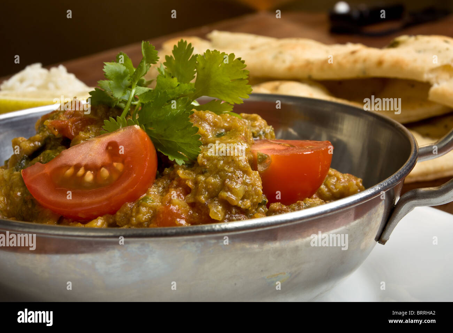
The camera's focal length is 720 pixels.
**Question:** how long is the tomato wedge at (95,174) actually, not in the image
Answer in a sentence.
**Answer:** Measured along its longest side, the tomato wedge at (95,174) is about 1.7 inches.

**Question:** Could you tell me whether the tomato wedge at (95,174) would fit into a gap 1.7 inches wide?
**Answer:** yes

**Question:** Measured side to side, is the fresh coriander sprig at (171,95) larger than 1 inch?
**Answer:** yes

